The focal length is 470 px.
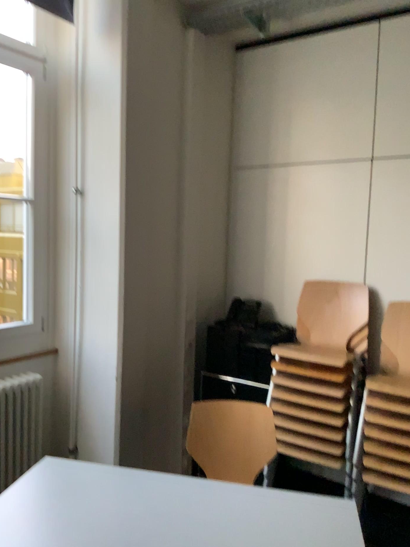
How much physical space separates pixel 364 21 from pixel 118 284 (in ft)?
7.12

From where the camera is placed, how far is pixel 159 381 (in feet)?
9.85

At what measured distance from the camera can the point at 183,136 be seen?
3034mm

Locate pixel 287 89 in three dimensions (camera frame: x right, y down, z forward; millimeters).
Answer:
(563, -1252, 3186)

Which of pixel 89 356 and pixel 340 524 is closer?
pixel 340 524

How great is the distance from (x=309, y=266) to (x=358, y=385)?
2.90 ft

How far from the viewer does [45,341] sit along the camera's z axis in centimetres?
286

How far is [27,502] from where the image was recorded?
5.26 feet

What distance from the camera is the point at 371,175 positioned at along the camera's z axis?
2887 millimetres

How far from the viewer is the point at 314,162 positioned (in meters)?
3.10

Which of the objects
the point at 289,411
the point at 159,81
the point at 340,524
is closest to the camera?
the point at 340,524

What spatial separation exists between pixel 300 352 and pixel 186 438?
92 cm

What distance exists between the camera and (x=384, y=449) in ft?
7.70

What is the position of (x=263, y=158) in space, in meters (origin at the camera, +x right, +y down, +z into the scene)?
(0.41, -0.82, 3.32)

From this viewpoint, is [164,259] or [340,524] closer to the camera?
[340,524]

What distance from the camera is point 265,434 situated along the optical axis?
2.32m

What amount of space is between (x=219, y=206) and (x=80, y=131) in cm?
111

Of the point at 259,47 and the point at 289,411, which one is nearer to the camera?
the point at 289,411

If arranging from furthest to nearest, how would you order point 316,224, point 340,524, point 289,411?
point 316,224, point 289,411, point 340,524

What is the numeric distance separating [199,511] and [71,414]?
1.58 metres

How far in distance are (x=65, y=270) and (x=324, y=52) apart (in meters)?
2.16

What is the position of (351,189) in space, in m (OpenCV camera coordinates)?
(0.93, -0.53, 2.96)

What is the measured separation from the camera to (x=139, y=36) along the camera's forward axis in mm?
2618
